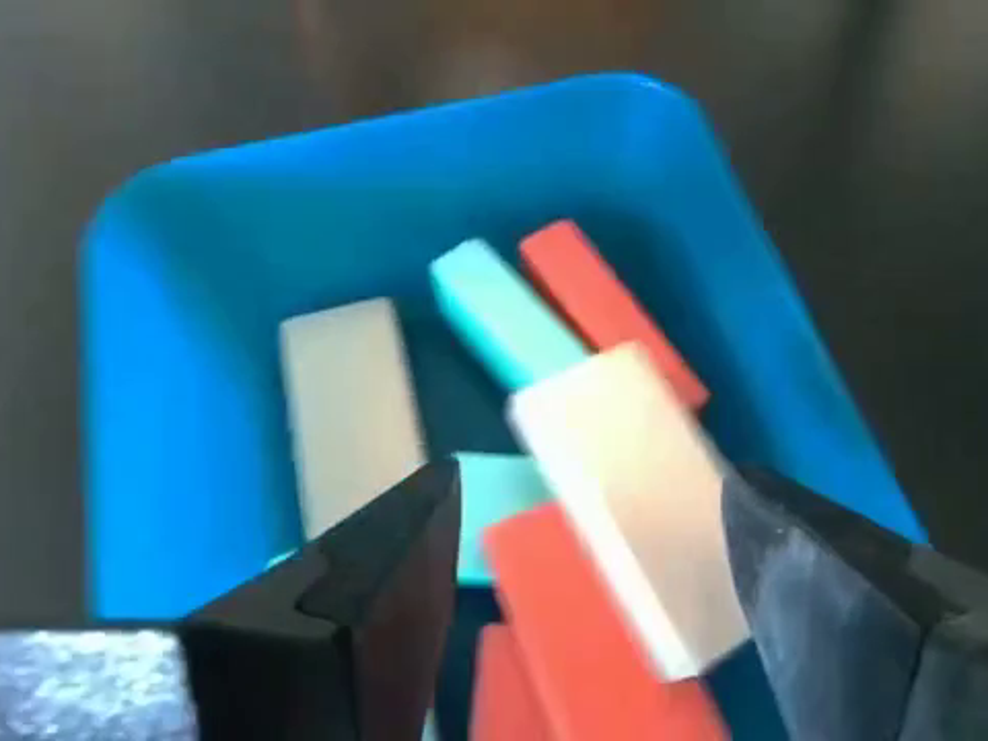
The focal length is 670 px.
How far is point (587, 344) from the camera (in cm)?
14.9
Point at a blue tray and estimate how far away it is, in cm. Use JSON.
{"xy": [270, 229], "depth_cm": 15.1}
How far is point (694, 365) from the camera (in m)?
0.151
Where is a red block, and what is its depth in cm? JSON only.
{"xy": [571, 274], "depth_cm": 15.3}
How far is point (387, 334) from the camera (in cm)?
16.1
